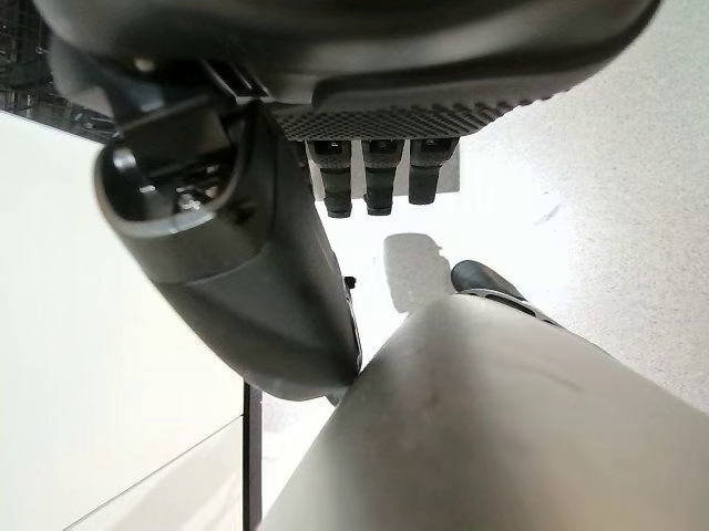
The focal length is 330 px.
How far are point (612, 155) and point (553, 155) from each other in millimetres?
93

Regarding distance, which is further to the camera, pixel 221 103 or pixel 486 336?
pixel 486 336

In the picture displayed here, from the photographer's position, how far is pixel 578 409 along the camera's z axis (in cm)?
6.4

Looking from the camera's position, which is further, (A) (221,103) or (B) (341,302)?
(B) (341,302)

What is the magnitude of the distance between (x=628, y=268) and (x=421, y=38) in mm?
692

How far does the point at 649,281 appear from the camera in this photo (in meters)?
0.549

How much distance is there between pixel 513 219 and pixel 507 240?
1.56 inches

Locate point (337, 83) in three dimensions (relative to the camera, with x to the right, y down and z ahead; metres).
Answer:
(-0.002, -0.030, 0.051)

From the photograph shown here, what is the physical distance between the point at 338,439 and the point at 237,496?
2.307ft

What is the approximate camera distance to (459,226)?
624mm

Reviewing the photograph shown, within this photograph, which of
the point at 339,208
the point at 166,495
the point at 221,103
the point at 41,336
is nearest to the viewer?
the point at 221,103

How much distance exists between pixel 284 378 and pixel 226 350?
0.017m

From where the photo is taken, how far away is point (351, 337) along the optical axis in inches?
3.25

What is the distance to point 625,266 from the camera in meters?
0.558

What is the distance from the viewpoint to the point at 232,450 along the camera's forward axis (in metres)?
0.614

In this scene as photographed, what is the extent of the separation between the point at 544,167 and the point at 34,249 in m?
0.739

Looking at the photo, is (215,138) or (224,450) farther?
(224,450)

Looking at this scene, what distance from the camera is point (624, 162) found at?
0.562 metres

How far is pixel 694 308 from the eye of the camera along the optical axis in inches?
20.98

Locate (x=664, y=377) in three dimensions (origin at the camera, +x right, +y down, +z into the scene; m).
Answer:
(0.523, 0.169, 0.542)

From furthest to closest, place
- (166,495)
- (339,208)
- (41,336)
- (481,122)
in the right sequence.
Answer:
(166,495) → (41,336) → (339,208) → (481,122)

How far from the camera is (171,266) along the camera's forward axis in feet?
0.162

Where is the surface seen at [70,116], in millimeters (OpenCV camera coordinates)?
(-336, -193, 396)
